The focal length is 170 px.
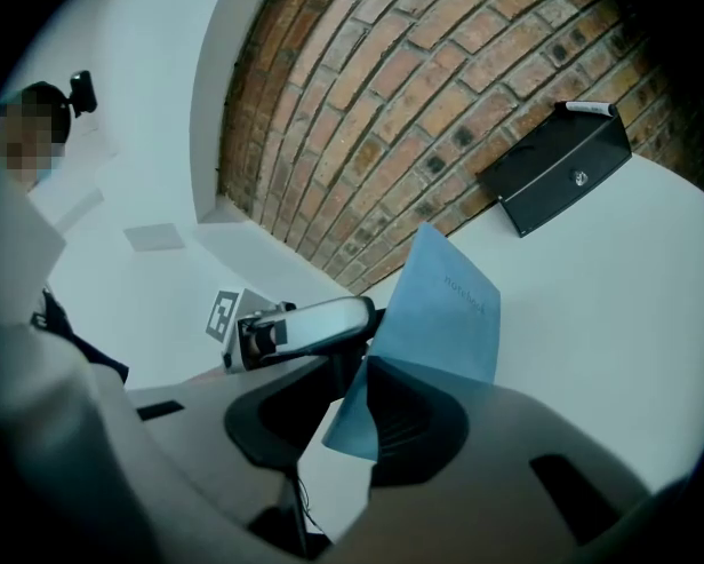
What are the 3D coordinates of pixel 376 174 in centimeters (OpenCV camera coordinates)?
(5.5, -24.1, 34.4)

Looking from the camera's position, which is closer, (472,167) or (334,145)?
(472,167)

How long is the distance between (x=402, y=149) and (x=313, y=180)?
0.236 m

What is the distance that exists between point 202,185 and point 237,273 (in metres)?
0.316

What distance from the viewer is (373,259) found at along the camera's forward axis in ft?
1.719

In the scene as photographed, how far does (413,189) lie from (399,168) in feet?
0.178

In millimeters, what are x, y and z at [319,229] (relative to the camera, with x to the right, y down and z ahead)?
(-102, -164, 517)

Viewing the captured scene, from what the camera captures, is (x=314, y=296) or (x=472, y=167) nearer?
(x=472, y=167)

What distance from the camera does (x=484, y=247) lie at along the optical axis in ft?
0.856

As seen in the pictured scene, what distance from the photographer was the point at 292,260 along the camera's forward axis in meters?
0.629

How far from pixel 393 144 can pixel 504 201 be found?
0.239m

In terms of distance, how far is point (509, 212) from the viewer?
0.181m

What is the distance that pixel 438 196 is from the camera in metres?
0.328

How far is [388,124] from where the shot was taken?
0.261 metres

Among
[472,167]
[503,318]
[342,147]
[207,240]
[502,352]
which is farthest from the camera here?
[207,240]

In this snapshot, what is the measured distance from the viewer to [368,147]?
306 mm

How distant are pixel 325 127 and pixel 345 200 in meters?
0.183

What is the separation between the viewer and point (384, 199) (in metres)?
0.380

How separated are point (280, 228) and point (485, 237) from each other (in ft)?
1.974

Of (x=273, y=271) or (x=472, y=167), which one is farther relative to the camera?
(x=273, y=271)

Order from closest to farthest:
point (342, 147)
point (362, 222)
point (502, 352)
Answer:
1. point (502, 352)
2. point (342, 147)
3. point (362, 222)

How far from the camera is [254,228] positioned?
598mm

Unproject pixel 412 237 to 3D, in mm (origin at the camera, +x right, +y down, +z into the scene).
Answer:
(156, -116, 426)
